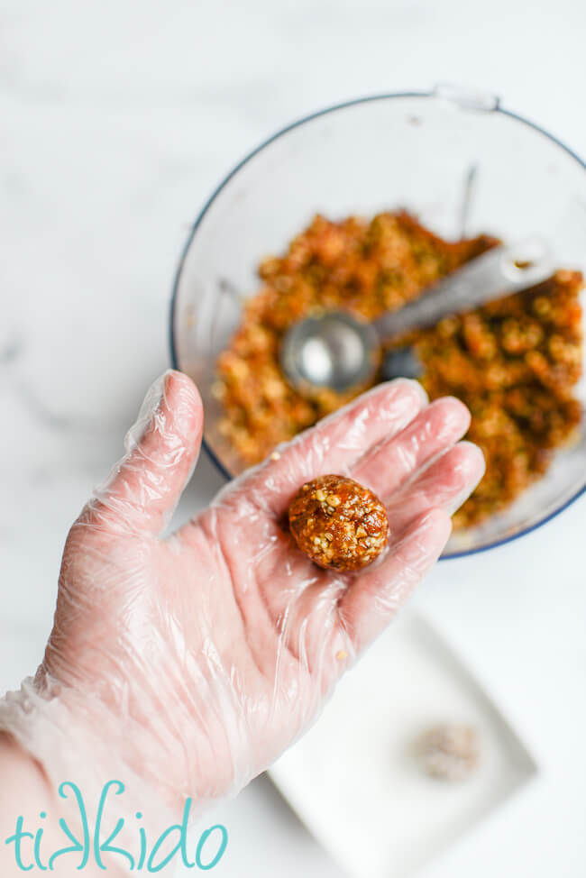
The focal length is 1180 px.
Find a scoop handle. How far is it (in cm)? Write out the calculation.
Pixel: (473, 287)
Endpoints: (376, 330), (549, 251)
Size in pixels = √((549 − 376)² + (330 − 251)²) = 190 px
Real size ≈ 7.6 cm
Depth = focal length × real size / size in pixels = 1180 × 7.6 / 190 = 47.2 cm
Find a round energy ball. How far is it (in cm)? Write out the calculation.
Pixel: (338, 523)
Endpoints: (296, 494), (381, 551)
Size in pixels = √((381 − 296)² + (551 − 494)²) = 102 px
Real size ≈ 3.6 cm
Depth = focal length × real size / size in pixels = 1180 × 3.6 / 102 = 41.6 cm
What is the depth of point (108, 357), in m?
0.522
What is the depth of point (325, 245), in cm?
51.0
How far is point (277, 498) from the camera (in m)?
0.447
